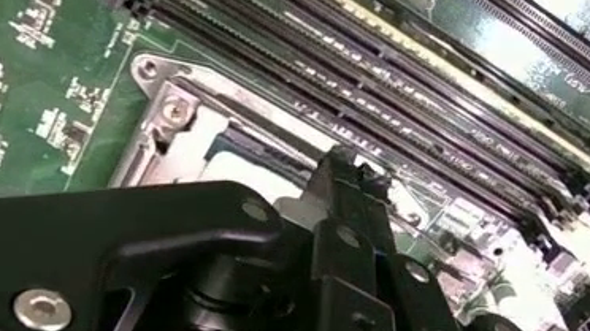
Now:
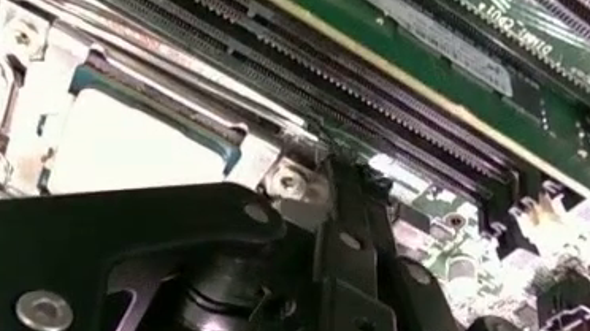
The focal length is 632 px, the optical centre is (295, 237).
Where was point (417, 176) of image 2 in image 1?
[470, 213]
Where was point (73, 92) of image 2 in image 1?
[207, 158]
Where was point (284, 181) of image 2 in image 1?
hidden
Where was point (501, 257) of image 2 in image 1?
[549, 261]
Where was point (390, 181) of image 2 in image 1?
[450, 218]
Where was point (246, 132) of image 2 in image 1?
hidden
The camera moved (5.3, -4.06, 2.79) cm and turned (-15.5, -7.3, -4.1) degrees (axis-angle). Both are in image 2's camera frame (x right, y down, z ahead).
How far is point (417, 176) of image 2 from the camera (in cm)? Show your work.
Same point in image 1: (470, 213)
Lens distortion: small
With the camera's turn undone = (470, 213) rotated by (15.5, 7.3, 4.1) degrees = (579, 47)
Shift in x = 579 - 417 = 162 px
Pixels from centre = 579 - 295 = 284 px
Depth = (focal length * move right - pixels from centre * move ahead) / shift = (632 * 5.3 - 284 * 2.79) / 162 = (3349.6 - 792.36) / 162 = 2557.24 / 162 = 15.8 cm
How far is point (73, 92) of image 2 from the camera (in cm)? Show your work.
Same point in image 1: (207, 158)
Lens distortion: small
With the camera's turn undone = (207, 158) rotated by (15.5, 7.3, 4.1) degrees = (298, -29)
Shift in x = 298 - 73 = 225 px
Pixels from centre = 298 - 295 = 3 px
Depth = (focal length * move right - pixels from centre * move ahead) / shift = (632 * 5.3 - 3 * 2.79) / 225 = (3349.6 - 8.37) / 225 = 3341.23 / 225 = 14.8 cm
